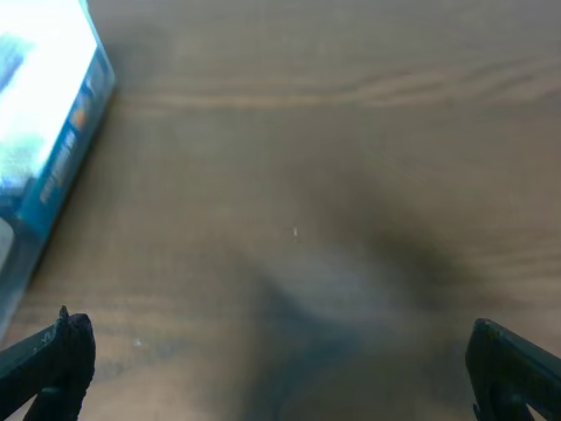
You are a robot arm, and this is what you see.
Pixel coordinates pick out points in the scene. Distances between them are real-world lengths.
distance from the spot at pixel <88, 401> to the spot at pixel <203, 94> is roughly 23.3 cm
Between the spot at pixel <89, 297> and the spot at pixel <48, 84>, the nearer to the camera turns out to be the spot at pixel <89, 297>.
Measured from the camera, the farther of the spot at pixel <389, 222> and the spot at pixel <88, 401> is the spot at pixel <389, 222>.
